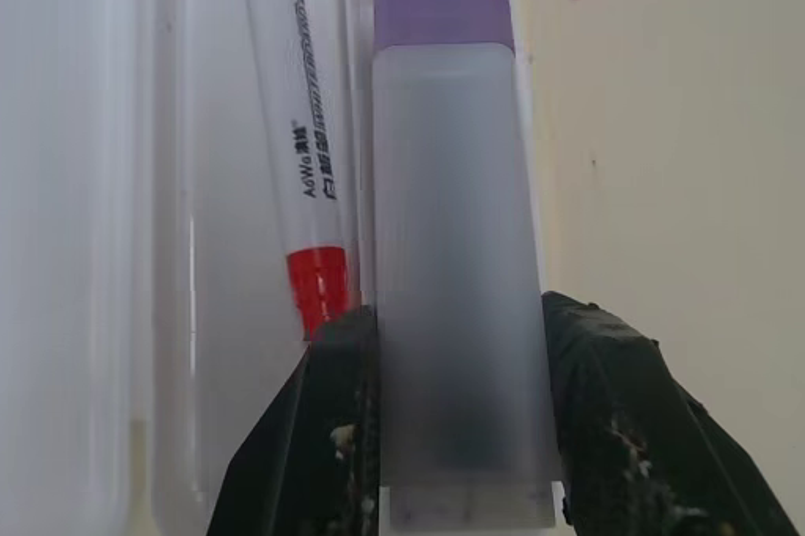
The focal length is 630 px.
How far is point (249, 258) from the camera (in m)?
0.153
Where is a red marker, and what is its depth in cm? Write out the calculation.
Location: (307, 186)
Opposite edges: (264, 114), (322, 106)
Apparent size = √((322 - 264)² + (114 - 106)²) = 59 px
Real size ≈ 1.4 cm
Depth = focal length · real size / apparent size = 630 · 1.4 / 59 = 14.9 cm
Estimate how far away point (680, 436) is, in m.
0.062
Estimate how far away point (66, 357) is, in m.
0.132
